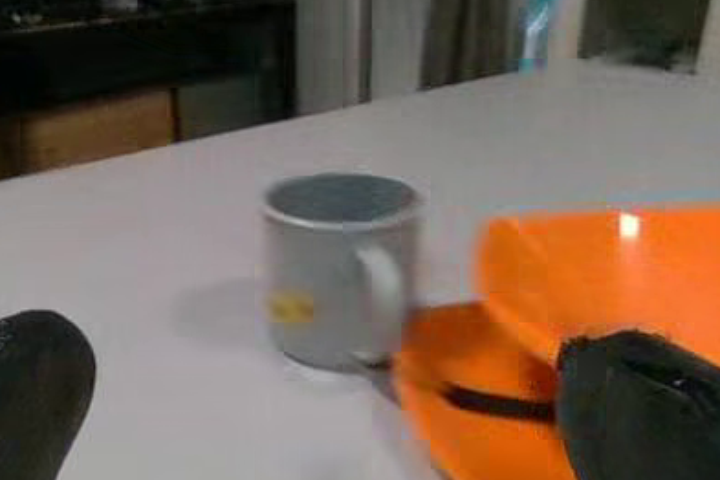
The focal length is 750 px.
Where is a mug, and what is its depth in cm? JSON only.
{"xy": [341, 229], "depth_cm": 32.7}
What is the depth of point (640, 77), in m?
0.918
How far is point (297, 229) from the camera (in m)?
0.336
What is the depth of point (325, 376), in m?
0.362
